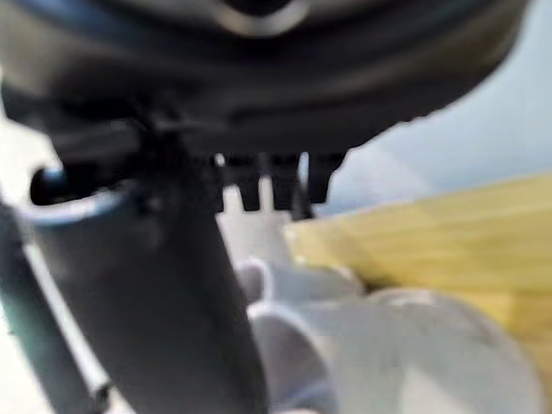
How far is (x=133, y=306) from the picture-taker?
2.55 inches

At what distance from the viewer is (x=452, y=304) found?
0.579 ft

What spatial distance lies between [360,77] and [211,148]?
0.131 ft

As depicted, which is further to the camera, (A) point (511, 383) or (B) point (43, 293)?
(B) point (43, 293)

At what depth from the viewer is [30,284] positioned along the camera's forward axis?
16.9 centimetres

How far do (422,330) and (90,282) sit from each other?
0.14m

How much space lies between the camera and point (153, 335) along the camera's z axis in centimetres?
6.9

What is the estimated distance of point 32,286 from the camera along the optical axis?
169mm

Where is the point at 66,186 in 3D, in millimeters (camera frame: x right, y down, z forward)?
(-44, -4, 61)

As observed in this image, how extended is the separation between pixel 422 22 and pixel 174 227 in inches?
2.29

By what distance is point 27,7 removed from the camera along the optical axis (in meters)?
0.04

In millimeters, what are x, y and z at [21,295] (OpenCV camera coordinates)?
(-145, 50, 165)

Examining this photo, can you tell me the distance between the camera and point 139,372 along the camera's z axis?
0.238 feet

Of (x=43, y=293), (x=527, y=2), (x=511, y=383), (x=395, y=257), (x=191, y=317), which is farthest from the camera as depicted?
(x=395, y=257)

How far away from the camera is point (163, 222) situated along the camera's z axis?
0.06 meters

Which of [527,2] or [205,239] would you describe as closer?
[527,2]

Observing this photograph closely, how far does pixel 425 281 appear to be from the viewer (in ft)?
0.75

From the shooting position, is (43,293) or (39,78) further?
(43,293)

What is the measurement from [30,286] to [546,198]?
29.9 cm

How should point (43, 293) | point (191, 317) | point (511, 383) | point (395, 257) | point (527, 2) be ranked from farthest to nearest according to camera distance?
point (395, 257), point (43, 293), point (511, 383), point (191, 317), point (527, 2)

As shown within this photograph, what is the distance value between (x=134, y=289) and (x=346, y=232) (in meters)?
0.22

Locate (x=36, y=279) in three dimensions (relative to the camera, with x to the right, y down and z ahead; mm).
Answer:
(-141, 42, 171)
